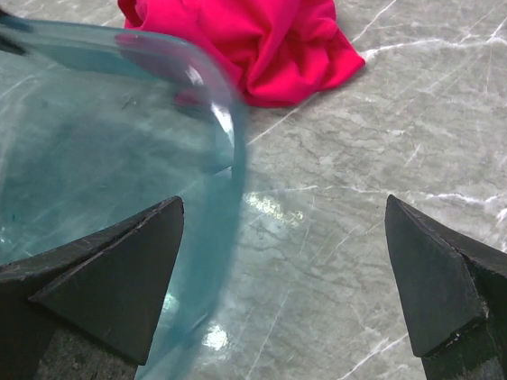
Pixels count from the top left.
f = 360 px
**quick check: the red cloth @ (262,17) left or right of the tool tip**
Left, no doubt.

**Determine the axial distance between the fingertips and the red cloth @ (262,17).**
I'd say 9.4 inches.

